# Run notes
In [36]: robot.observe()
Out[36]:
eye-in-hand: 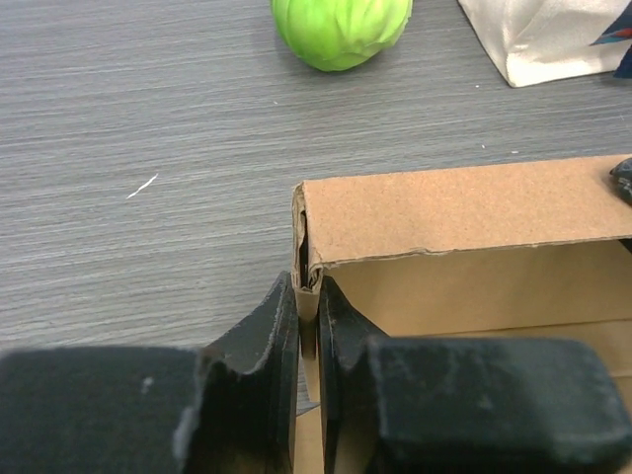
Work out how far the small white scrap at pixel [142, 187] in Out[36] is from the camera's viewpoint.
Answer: approximately 26 centimetres
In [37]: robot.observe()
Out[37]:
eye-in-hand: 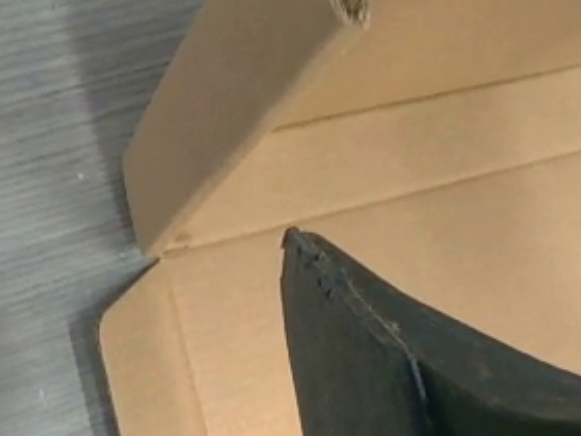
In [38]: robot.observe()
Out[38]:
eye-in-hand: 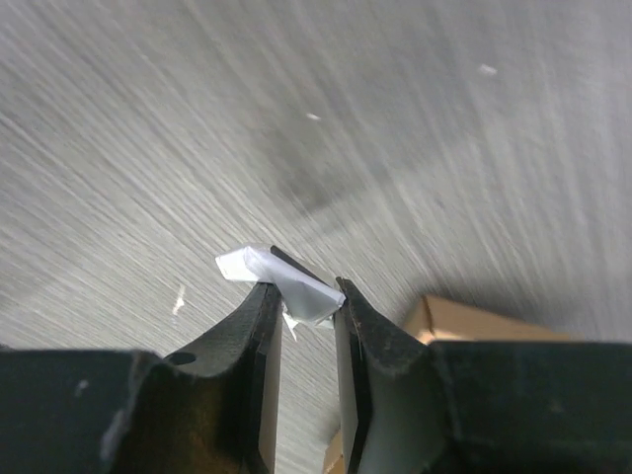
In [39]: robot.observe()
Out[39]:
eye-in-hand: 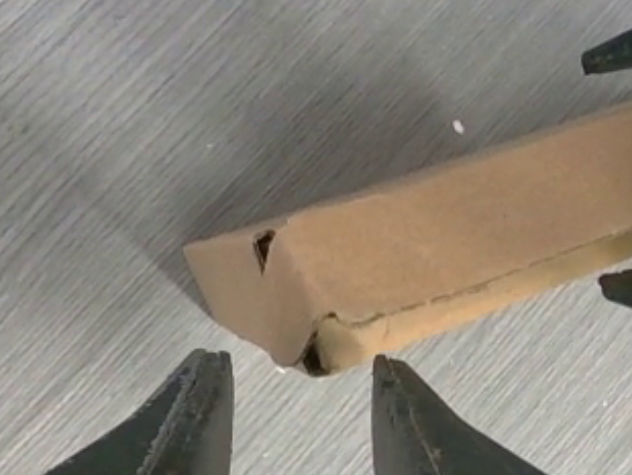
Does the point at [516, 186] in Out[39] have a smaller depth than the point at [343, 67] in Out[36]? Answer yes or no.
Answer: yes
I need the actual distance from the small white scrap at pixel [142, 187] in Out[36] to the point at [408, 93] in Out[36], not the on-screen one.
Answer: approximately 20 centimetres
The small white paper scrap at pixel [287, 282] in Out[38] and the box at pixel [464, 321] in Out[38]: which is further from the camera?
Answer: the box
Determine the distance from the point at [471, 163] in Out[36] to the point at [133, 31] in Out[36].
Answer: approximately 30 centimetres
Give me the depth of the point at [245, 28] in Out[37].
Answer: approximately 14 centimetres
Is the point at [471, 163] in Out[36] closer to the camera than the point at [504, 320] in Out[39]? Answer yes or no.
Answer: yes
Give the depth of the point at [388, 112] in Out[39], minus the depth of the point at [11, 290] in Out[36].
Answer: 7 centimetres
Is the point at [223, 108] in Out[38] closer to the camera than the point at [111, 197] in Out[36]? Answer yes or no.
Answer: yes
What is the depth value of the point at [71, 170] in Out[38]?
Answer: approximately 16 centimetres
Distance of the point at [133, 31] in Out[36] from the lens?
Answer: approximately 33 centimetres
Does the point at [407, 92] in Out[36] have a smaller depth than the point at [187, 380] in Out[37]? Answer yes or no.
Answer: no
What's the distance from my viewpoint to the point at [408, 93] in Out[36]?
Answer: approximately 29 centimetres
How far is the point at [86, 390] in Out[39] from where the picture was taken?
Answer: approximately 28 centimetres
